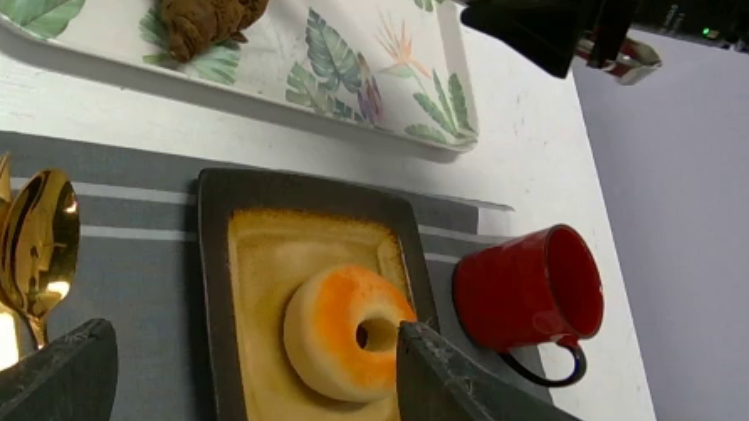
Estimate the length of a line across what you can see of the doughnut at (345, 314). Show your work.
Physical span ≈ 8.0 cm
Opposite edges: (327, 396), (364, 269)
Span in the image = √((364 − 327)² + (396 − 269)²) = 132 px
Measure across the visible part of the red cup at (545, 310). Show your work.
Physical span ≈ 11.0 cm
Opposite edges: (468, 336), (602, 292)
Span in the image = √((602 − 468)² + (336 − 292)²) = 141 px
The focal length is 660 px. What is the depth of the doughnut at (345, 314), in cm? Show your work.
Depth = focal length × physical span / span in the image = 660 × 8.0 / 132 = 40.0 cm
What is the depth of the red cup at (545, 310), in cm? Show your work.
Depth = focal length × physical span / span in the image = 660 × 11.0 / 141 = 51.5 cm
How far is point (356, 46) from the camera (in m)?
0.521
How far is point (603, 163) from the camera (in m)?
0.852
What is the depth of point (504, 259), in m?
0.507
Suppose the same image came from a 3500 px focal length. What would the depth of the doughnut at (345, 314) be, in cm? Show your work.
Depth = focal length × physical span / span in the image = 3500 × 8.0 / 132 = 212.1 cm
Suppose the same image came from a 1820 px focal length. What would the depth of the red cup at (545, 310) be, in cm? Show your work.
Depth = focal length × physical span / span in the image = 1820 × 11.0 / 141 = 142.0 cm
